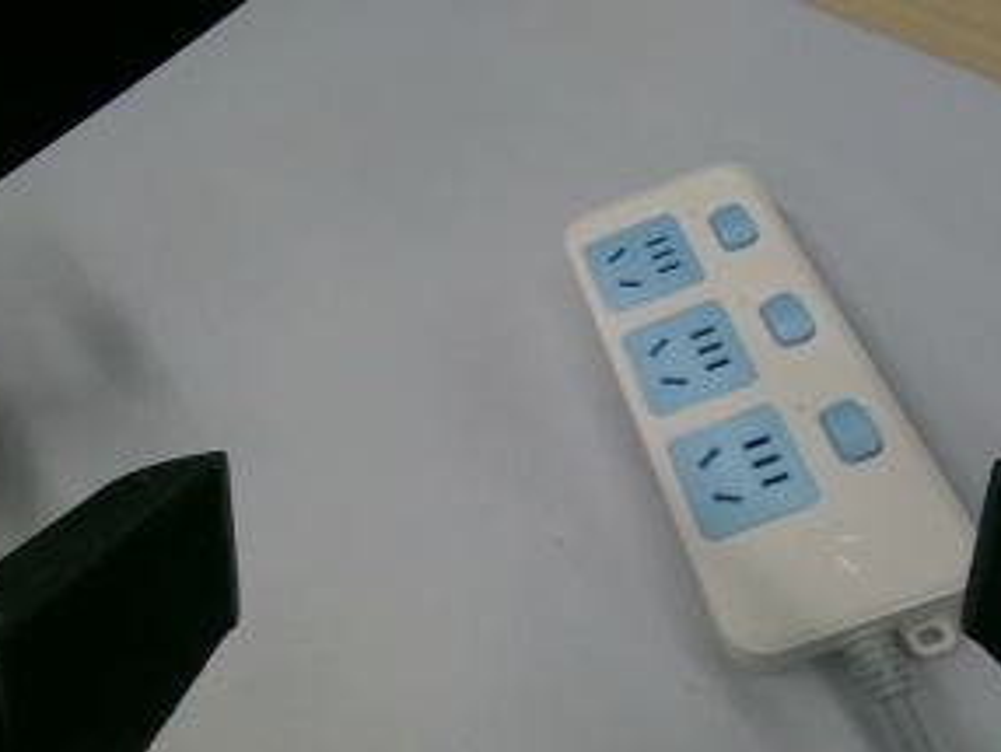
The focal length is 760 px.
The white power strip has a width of 6.8 centimetres.
